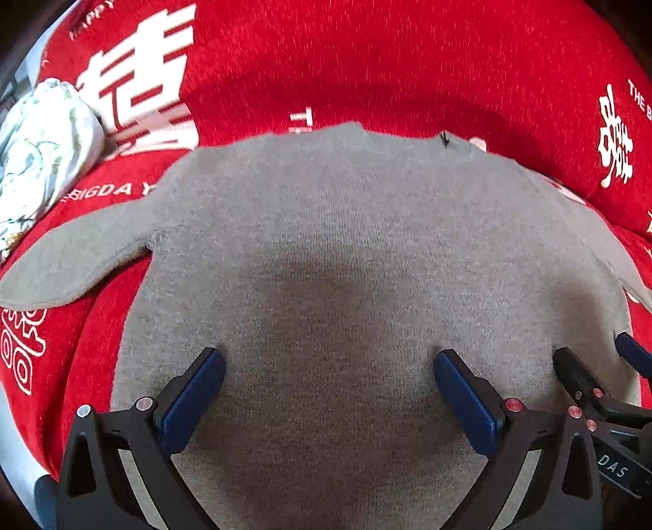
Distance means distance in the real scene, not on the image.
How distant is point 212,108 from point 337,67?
193 millimetres

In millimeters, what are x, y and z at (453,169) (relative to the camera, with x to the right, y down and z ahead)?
(126, -110, 214)

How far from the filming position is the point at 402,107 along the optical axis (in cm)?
25.5

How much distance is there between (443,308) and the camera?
12.2 cm

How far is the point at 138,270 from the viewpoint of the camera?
0.15m

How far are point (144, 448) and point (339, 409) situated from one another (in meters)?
0.08

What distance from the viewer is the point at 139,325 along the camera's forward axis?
0.11 m

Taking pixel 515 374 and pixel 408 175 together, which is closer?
pixel 515 374

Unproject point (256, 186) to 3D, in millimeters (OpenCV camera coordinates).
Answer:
(-57, -74, 185)

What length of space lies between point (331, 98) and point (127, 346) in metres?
0.33

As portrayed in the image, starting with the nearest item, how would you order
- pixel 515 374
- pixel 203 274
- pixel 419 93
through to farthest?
pixel 515 374
pixel 203 274
pixel 419 93

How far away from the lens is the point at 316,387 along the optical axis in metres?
0.10

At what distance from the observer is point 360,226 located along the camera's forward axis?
0.514 ft

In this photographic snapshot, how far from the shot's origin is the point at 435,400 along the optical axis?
96 millimetres

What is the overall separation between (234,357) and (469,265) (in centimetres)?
14.3

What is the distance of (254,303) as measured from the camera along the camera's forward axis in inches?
4.84

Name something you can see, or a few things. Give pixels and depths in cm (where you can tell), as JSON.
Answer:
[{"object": "red cover", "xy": [366, 61]}, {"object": "grey sweater", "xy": [326, 228], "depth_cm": 15.4}]

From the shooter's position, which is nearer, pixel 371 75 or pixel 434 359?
pixel 434 359
